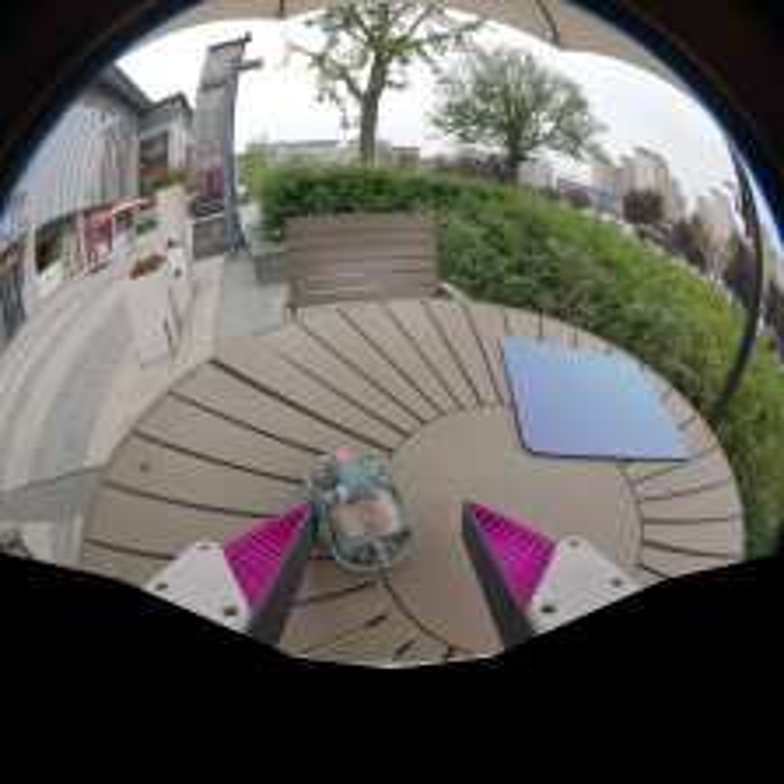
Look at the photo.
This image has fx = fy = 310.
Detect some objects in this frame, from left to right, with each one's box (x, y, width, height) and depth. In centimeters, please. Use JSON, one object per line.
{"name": "white planter", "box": [126, 262, 52, 102], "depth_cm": 146.0}
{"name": "white planter", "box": [158, 186, 28, 56], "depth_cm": 312.4}
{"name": "white planter", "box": [164, 245, 28, 81], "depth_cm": 223.7}
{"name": "green tree", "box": [238, 136, 32, 56], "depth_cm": 335.5}
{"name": "brown wooden bench", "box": [287, 214, 171, 101], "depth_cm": 87.1}
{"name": "blue laptop", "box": [500, 340, 190, 122], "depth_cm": 30.8}

